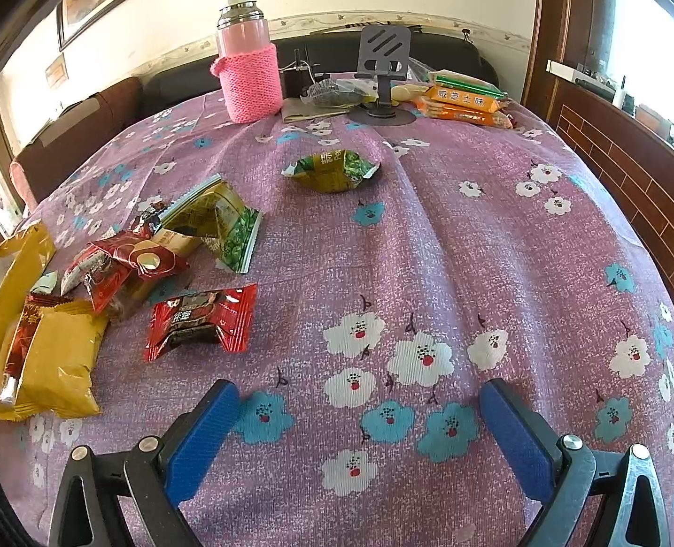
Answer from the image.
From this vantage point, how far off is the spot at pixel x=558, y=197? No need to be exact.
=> About 16 centimeters from the camera.
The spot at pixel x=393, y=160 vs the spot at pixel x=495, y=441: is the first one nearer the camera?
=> No.
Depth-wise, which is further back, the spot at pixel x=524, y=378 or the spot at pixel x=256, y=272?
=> The spot at pixel x=256, y=272 is more distant.
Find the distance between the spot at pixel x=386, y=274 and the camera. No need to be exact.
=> It's roughly 14 centimeters from the lens.
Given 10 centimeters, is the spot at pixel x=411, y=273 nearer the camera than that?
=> No.
